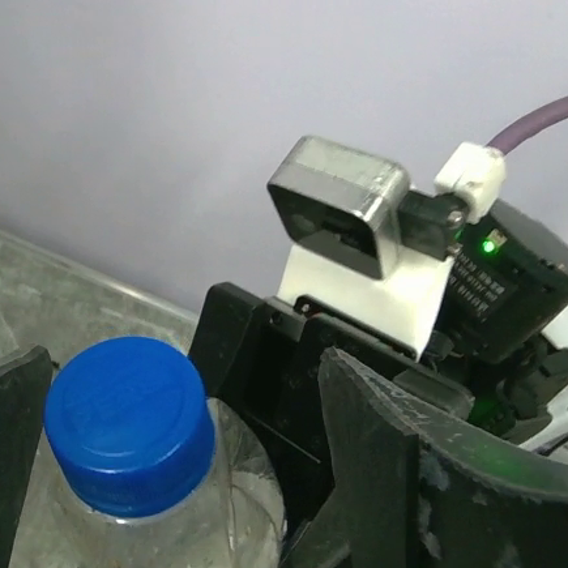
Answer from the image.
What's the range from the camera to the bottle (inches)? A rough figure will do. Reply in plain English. About 4 inches.
